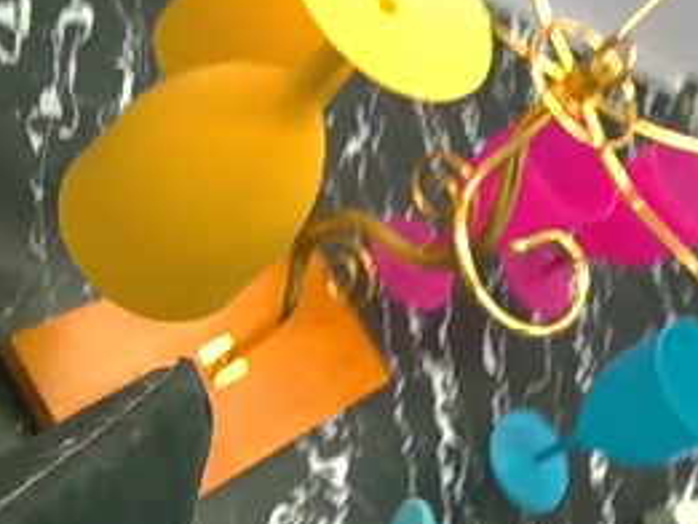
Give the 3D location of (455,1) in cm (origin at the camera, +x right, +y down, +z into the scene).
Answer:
(3.5, -8.4, 33.5)

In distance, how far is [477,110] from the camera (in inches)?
35.04

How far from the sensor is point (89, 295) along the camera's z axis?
610 mm

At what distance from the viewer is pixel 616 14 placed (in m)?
1.043

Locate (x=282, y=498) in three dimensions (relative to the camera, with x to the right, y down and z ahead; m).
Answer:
(-0.037, 0.138, 0.624)

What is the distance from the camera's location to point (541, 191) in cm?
62.2

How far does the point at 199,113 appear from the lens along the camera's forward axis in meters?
0.365

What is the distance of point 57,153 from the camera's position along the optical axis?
2.090 ft

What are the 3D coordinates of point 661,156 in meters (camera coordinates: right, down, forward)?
(0.231, -0.078, 0.750)

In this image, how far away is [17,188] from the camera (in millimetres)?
613

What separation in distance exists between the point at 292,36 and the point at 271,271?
0.248 meters

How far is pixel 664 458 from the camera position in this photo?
647mm

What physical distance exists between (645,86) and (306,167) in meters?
0.796

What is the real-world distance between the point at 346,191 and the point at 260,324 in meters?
0.157

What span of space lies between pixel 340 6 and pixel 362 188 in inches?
18.41

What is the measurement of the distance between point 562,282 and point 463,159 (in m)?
0.131

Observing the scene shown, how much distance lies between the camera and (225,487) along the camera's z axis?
1.988ft
